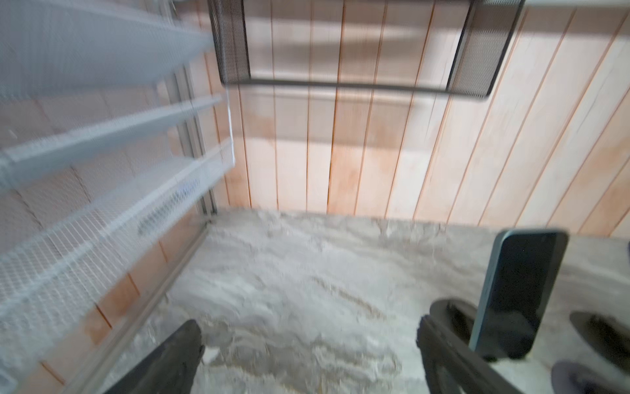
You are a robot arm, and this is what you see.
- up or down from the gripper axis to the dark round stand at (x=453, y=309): Down
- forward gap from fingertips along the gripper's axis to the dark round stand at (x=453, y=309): 15 cm
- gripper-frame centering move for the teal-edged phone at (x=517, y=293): 21 cm to the right and 9 cm down
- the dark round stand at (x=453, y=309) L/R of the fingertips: Right
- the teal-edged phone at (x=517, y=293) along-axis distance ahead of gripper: 10 cm
